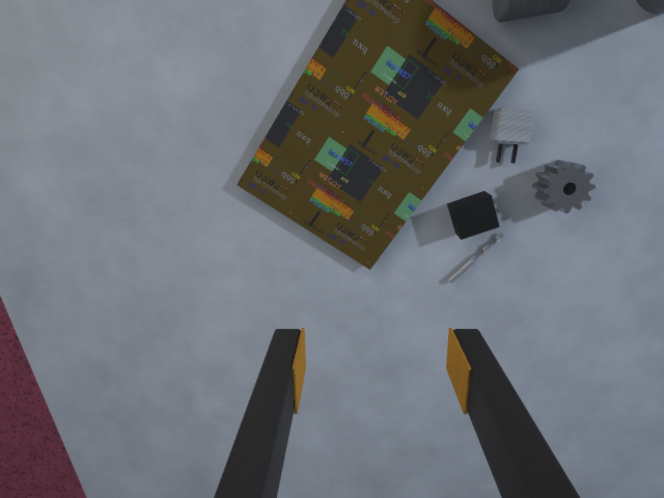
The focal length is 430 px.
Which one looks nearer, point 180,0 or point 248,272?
point 180,0

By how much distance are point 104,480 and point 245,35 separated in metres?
0.495

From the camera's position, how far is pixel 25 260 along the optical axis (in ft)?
1.336

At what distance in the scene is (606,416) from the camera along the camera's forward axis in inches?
17.26

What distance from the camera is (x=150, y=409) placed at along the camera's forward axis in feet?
1.497

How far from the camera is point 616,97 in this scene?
0.340 metres

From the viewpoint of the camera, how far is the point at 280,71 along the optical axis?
0.345m

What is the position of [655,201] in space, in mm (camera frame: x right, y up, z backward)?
(285, 42, -365)

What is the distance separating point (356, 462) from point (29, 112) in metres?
0.460

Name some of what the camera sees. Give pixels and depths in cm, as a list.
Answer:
- book (376, 121): 34.5 cm
- plug (510, 129): 33.7 cm
- gear (555, 184): 34.1 cm
- block (473, 215): 35.5 cm

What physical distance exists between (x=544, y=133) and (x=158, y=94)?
12.69 inches

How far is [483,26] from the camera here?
32.8 cm

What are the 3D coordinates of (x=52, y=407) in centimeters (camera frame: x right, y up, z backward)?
(-29.5, -16.7, -46.0)

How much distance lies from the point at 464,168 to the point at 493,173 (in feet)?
0.085

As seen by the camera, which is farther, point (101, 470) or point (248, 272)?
point (101, 470)

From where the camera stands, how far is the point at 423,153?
35.1 centimetres

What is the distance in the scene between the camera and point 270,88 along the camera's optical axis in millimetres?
349
